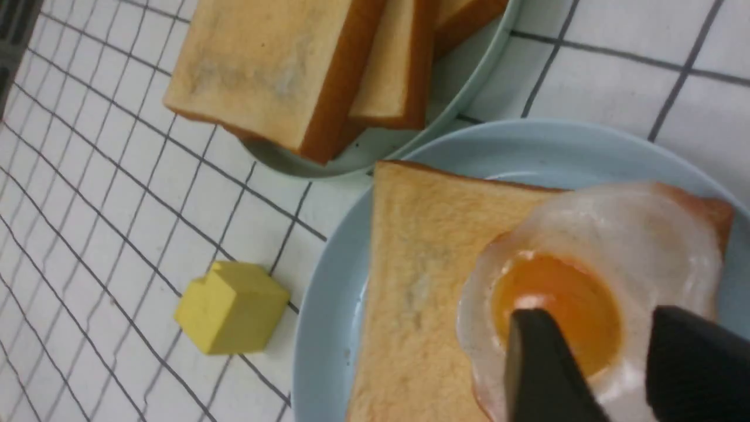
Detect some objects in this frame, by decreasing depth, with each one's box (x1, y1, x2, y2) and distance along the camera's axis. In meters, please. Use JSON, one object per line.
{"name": "yellow block", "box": [175, 261, 290, 355], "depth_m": 0.252}
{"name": "toasted bread slice", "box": [163, 0, 384, 163], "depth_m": 0.225}
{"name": "toasted bread slice", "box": [350, 0, 439, 130], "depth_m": 0.209}
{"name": "light blue plate", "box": [292, 120, 750, 422], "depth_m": 0.196}
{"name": "toasted bread slice", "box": [347, 162, 734, 422], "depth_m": 0.195}
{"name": "fried egg", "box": [457, 183, 722, 421], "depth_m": 0.158}

